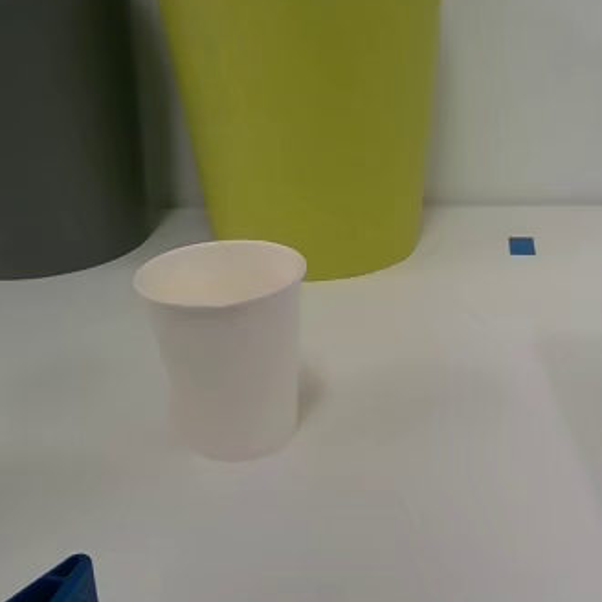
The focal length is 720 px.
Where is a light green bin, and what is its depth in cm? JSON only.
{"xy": [301, 74], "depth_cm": 43.0}
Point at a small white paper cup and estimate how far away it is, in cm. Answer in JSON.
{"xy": [228, 349], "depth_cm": 28.8}
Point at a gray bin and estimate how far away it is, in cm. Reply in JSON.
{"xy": [26, 103], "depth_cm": 46.5}
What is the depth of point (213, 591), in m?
0.26
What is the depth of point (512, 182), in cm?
63.2
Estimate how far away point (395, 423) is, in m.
0.35
